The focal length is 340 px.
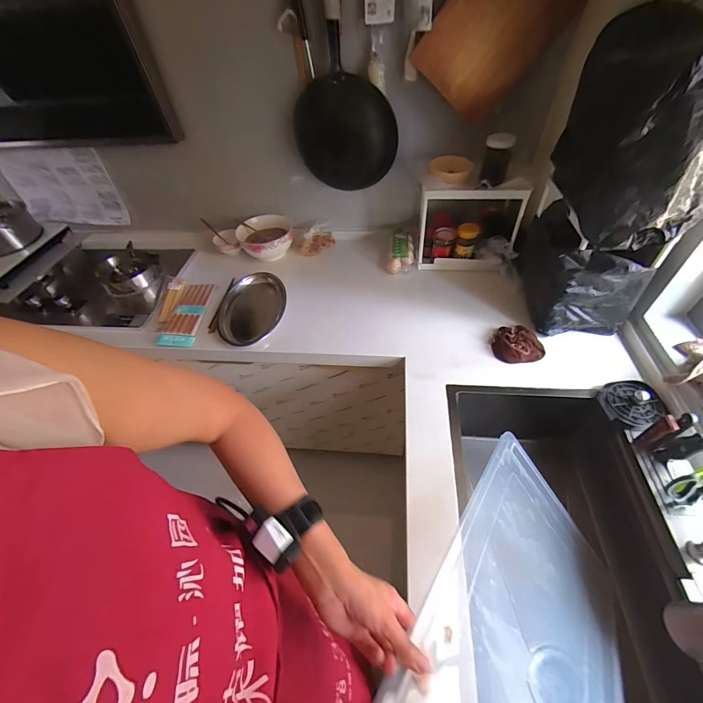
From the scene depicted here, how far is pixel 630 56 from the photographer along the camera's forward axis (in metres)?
0.742

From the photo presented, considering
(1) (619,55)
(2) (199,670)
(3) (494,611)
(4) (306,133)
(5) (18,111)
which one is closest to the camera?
(2) (199,670)

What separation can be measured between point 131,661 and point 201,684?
0.230 feet

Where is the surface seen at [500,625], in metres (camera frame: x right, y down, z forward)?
(0.219, 0.402, 0.505)

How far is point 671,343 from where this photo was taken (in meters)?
0.836

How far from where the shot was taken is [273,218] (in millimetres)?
1287

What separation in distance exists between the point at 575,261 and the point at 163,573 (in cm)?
91.1

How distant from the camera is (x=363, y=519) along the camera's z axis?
2358 millimetres

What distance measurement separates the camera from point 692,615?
377mm

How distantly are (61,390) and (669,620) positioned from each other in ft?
2.071

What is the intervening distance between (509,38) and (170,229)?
1.236 metres

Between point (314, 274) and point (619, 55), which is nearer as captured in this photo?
point (619, 55)

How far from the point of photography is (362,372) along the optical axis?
3.472ft

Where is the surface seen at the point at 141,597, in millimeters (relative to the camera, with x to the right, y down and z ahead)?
(-119, 139, 195)

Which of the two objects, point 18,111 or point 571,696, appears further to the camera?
point 18,111

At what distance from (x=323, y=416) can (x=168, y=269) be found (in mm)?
859

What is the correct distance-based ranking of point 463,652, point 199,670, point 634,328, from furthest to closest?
point 634,328 → point 463,652 → point 199,670

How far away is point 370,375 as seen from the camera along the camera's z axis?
1.063m

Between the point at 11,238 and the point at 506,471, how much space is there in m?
1.635

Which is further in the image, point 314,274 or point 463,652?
point 314,274

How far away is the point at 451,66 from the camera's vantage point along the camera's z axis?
89.3 cm

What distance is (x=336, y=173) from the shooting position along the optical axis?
44.49 inches

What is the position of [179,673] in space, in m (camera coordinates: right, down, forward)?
(-0.099, 0.186, 0.199)
